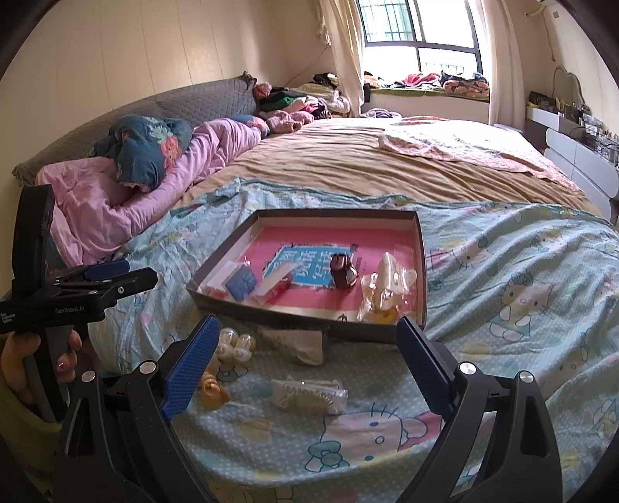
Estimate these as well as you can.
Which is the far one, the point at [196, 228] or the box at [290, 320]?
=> the point at [196, 228]
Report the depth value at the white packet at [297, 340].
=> approx. 0.225 meters
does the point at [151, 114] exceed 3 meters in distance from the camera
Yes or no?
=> no
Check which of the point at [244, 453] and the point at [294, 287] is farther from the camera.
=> the point at [294, 287]
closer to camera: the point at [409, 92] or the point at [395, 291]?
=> the point at [395, 291]
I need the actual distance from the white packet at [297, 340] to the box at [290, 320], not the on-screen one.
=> approx. 0.024 meters
